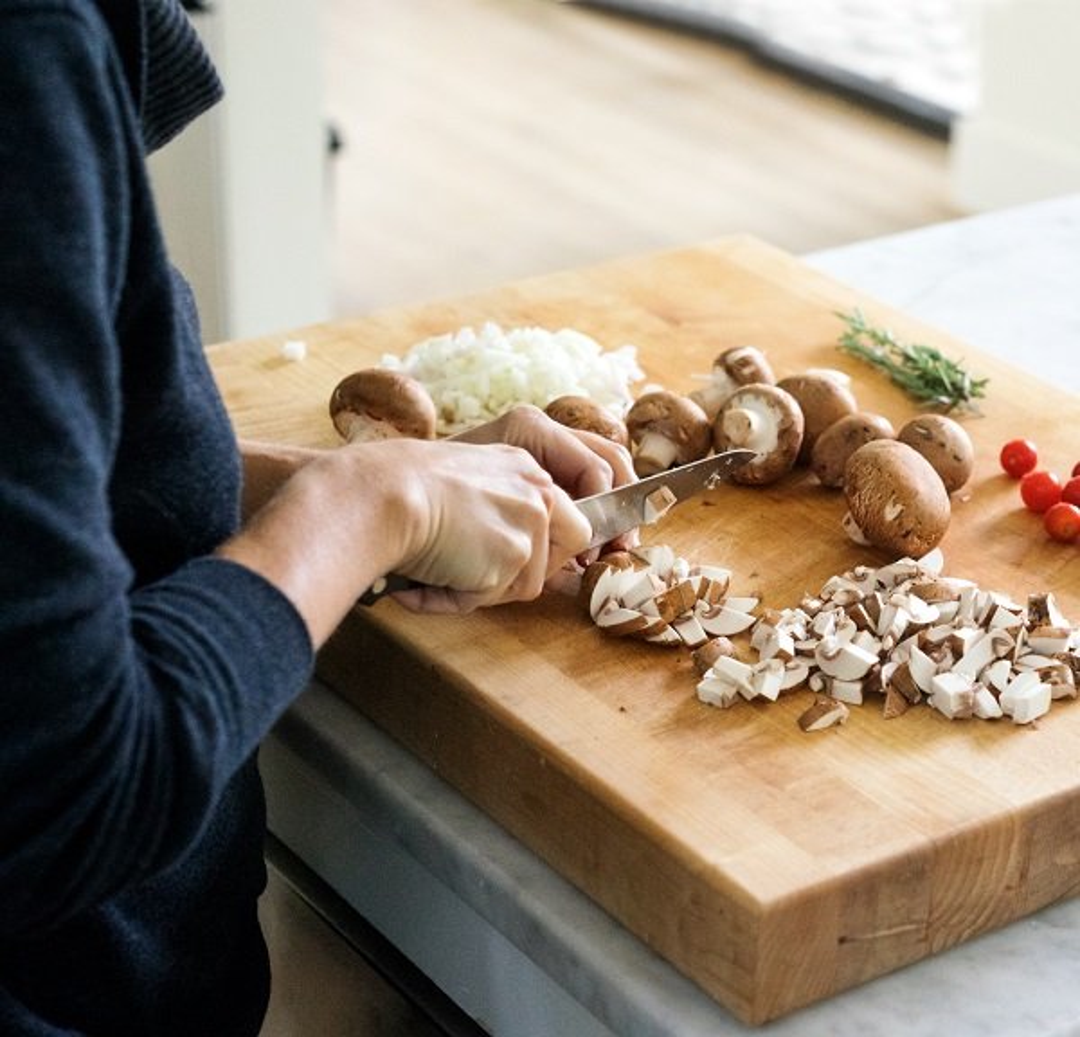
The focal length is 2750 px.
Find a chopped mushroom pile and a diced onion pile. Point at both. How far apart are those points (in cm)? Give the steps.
Chopped mushroom pile: at (663, 598), depth ≈ 126.1 cm
Diced onion pile: at (515, 371), depth ≈ 145.5 cm
Offset in the image plane ≈ 13.4 cm
Depth offset = 145.5 - 126.1 = 19.4 cm
Straight-line distance = √(offset in the image plane² + depth offset²) = √(13.4² + 19.4²) = 23.6 cm
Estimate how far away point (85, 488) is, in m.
0.972
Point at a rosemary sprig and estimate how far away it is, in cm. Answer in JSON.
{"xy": [911, 366], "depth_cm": 151.9}
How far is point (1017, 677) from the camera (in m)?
1.223
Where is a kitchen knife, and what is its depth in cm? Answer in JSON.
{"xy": [627, 504], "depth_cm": 130.8}
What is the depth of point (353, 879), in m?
1.324
